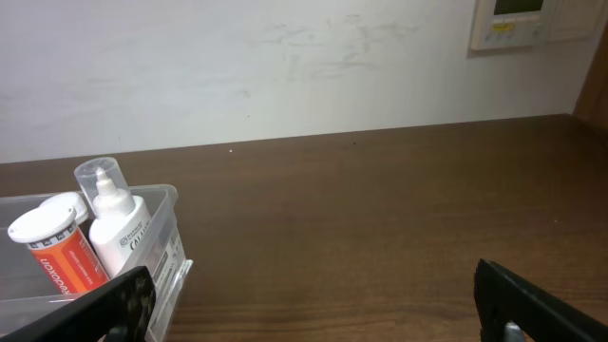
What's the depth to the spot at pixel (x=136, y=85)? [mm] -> around 568mm
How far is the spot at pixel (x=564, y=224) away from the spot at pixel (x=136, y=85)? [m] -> around 0.681m
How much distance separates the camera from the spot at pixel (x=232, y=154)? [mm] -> around 578mm
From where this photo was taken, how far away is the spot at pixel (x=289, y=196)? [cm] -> around 44.2cm
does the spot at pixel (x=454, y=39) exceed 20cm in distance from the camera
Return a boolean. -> true
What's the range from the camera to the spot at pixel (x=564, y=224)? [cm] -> around 34.7cm
